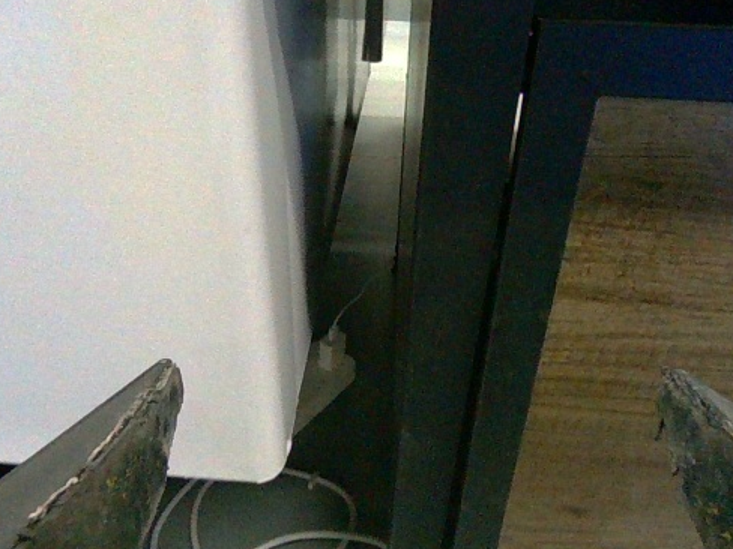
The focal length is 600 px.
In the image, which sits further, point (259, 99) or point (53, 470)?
point (259, 99)

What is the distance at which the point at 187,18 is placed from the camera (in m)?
0.220

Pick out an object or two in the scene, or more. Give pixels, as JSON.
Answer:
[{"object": "white cable", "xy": [256, 548]}]

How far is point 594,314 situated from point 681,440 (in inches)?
9.26

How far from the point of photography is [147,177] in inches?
10.08

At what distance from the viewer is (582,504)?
0.410m

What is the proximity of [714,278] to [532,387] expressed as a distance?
0.108m

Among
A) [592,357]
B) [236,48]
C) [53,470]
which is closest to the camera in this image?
[53,470]

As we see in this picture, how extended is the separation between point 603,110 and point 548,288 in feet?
0.284

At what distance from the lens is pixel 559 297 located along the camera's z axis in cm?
31.4

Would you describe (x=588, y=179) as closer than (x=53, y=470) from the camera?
No

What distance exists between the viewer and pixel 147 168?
254 mm

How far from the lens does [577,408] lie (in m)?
0.359

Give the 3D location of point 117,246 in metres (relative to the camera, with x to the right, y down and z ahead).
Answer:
(-0.115, -0.013, 0.276)

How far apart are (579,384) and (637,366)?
0.034 meters

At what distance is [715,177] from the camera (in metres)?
0.271

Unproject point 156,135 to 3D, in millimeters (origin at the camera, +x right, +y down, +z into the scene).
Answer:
(-87, -58, 245)

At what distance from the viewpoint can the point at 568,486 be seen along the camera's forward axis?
40.1 centimetres
